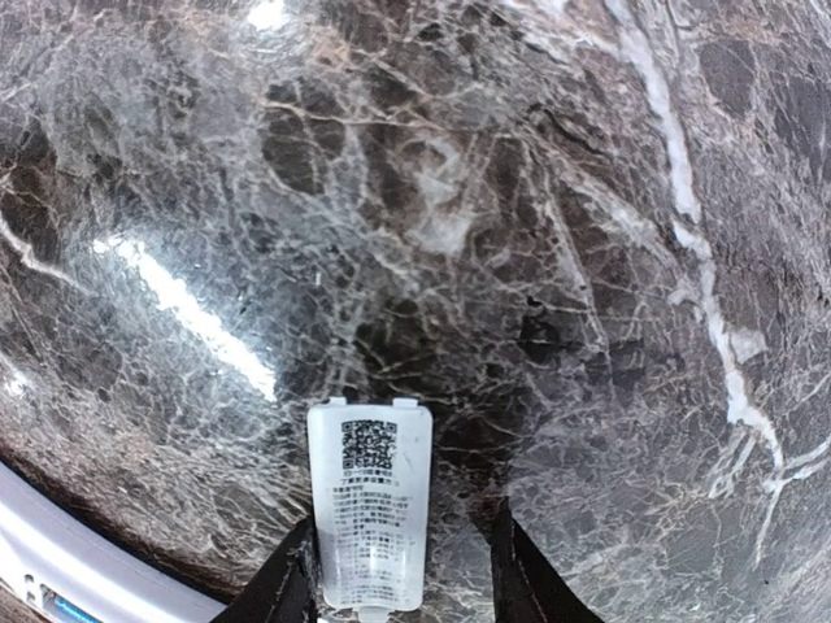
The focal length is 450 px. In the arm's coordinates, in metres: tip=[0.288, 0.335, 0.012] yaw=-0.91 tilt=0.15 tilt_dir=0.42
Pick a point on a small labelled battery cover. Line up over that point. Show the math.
Small labelled battery cover: at (370, 451)
Going straight down, the gripper lands at: (404, 538)
Offset right in the image ≈ -0.006 m
Offset up in the image ≈ 0.028 m
Image right, in the arm's axes = (cos(yaw), sin(yaw)) = (cos(-0.91), sin(-0.91)) = (0.614, -0.790)
Image up, in the arm's axes = (-sin(yaw), cos(yaw)) = (0.790, 0.614)
Move = offset right × image right + offset up × image up = -0.006 × (0.614, -0.790) + 0.028 × (0.790, 0.614) = (0.018, 0.022) m
Target = tip + move = (0.288, 0.335) + (0.018, 0.022) = (0.306, 0.357) m
Length of the move = √(0.018² + 0.022²) = 0.028 m
Lined up already (within 0.02 m)? 0.028 ≥ 0.02, so no
